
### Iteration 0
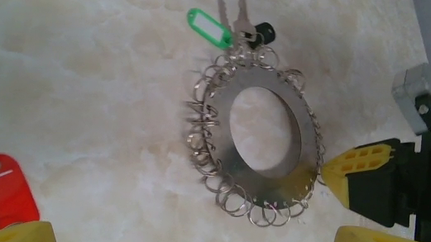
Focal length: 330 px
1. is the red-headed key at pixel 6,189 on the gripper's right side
No.
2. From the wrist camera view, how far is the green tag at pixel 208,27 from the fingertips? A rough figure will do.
234 millimetres away.

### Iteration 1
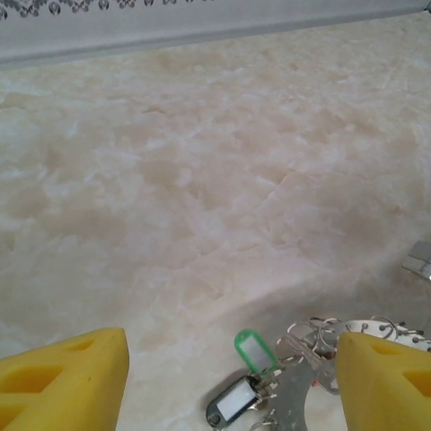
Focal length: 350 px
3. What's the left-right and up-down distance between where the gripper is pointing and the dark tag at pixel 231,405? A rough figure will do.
The offset is 0 millimetres to the left and 176 millimetres down.
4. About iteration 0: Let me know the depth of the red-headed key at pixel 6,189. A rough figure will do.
173 millimetres from the camera.

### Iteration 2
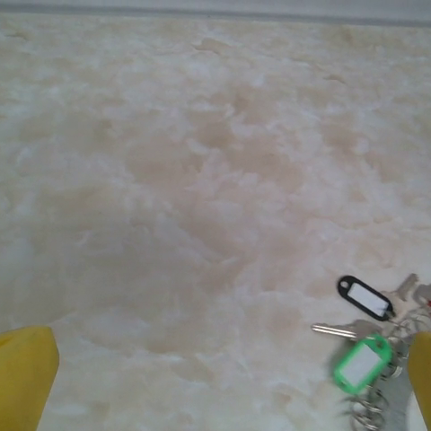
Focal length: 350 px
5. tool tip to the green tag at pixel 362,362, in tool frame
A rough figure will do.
Roughly 93 millimetres to the right, 132 millimetres down and 113 millimetres forward.
